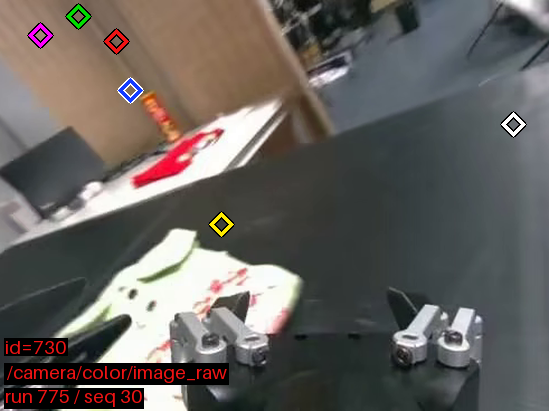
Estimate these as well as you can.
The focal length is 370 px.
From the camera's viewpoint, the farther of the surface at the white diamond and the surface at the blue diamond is the surface at the blue diamond.
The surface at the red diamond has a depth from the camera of 5 ft.
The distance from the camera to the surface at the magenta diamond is 5 ft.
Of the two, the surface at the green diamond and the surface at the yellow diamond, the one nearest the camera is the surface at the yellow diamond.
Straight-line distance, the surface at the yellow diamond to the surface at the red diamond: 4 ft.
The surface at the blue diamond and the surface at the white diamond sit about 5 ft from each other.
